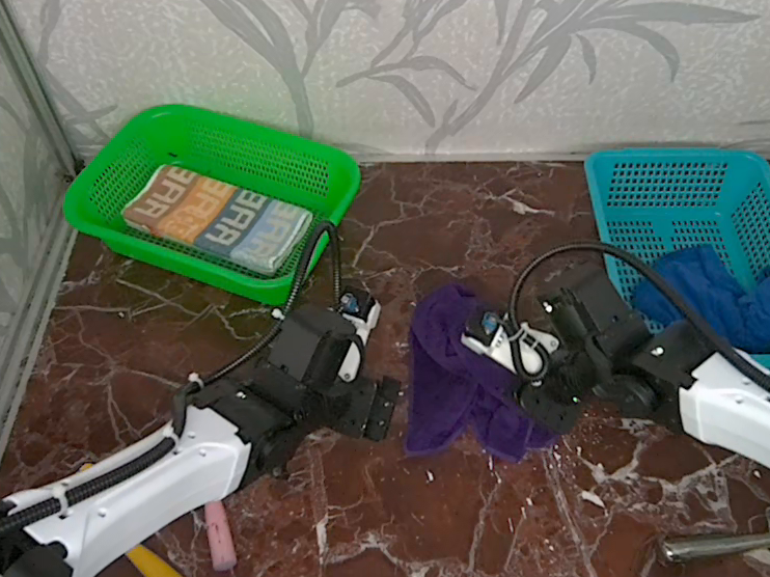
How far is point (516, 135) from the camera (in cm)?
125.4
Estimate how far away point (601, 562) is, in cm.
84.7
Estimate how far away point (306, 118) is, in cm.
122.4
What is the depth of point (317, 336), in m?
0.66
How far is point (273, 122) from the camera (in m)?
1.22
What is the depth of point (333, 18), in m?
1.08
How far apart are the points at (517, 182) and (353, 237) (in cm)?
28.3
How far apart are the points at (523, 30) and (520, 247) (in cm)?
31.6
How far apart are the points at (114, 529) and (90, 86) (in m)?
0.84
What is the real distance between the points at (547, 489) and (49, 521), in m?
0.59
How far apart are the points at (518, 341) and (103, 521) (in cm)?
40.4
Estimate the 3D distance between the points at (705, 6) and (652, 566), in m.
0.74
